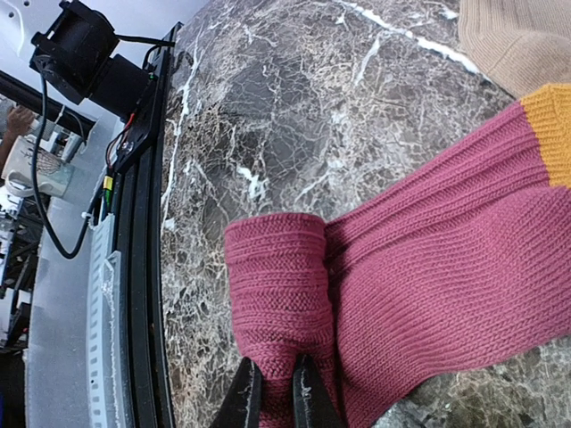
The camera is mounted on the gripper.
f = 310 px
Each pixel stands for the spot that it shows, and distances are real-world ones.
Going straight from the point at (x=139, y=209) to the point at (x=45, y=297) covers 31.5 cm.
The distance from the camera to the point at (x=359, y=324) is 8.9 cm.
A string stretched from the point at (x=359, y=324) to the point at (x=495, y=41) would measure 11.5 cm.
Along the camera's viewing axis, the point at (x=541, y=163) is 6.7 cm out.
